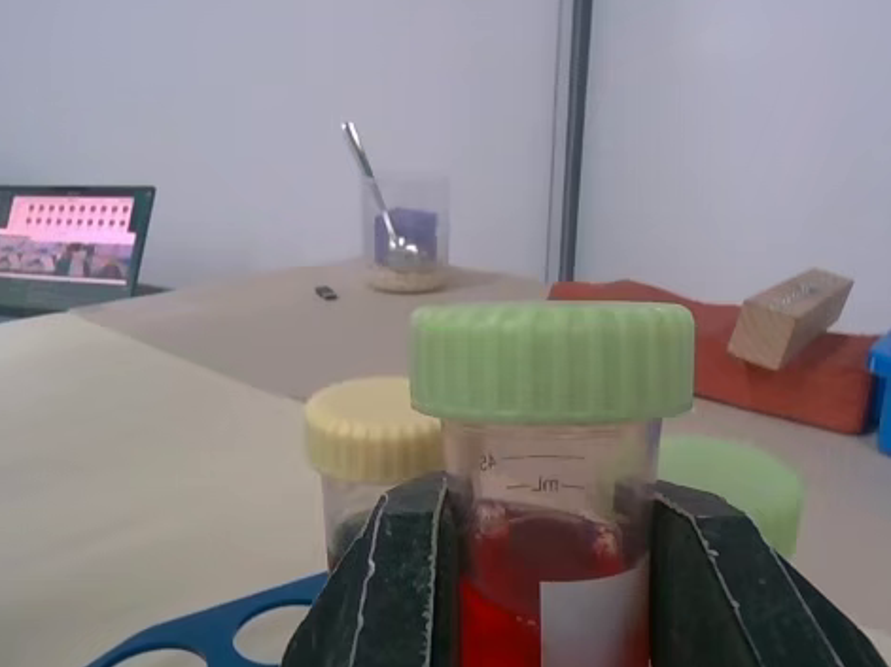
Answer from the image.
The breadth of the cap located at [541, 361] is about 1.2 centimetres.
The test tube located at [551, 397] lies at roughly 7.4 centimetres from the camera.
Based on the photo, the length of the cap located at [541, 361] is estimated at 3.0 centimetres.
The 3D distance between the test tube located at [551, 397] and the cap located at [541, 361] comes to 0.4 centimetres.
